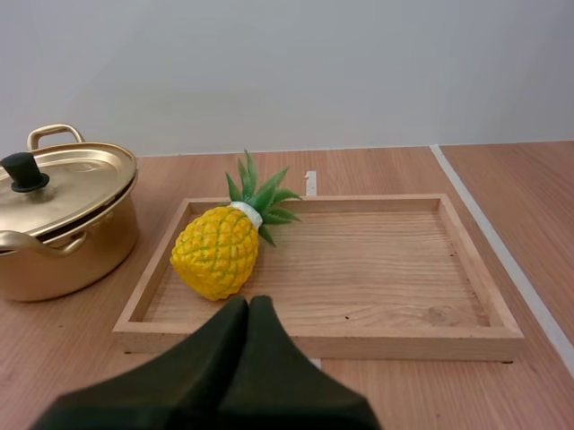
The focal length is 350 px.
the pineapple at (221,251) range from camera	23 cm.
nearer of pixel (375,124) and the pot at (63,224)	The pot at (63,224).
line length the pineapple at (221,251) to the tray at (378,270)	13 cm.
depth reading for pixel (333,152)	47 cm.
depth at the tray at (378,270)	28 cm.
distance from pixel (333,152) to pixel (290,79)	11 cm.
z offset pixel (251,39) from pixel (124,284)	10 cm.
